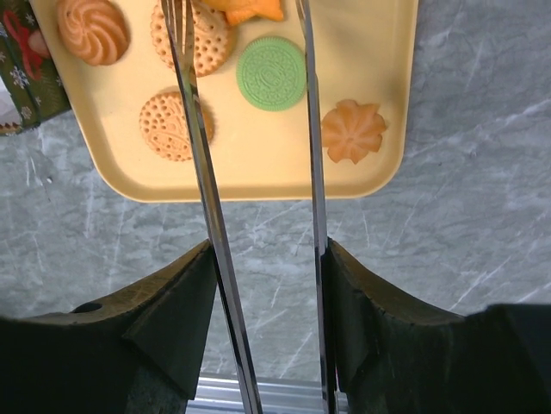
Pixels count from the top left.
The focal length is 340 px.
> Suppose the image is mirrored so that its top and bottom trade places. Is the round brown cookie at pixel x=164, y=127 then on the right or left side?
left
> In photo terms, if a rope tied to the tray at pixel x=364, y=38 is pulled rightwards, does the tray at pixel x=364, y=38 move away from the centre or toward the centre?
away from the centre
> If the right side of the image is trimmed away right up to the gripper, is the round brown cookie at pixel x=164, y=127 removed?
no
